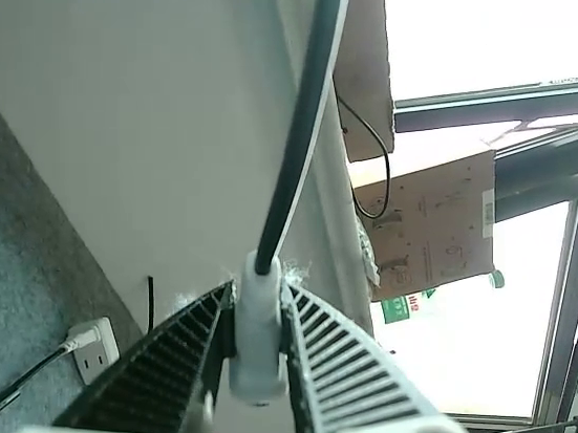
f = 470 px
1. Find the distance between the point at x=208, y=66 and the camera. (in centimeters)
39.6 cm.
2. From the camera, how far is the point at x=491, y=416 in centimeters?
137.4 cm.
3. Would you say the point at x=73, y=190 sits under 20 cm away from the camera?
No.
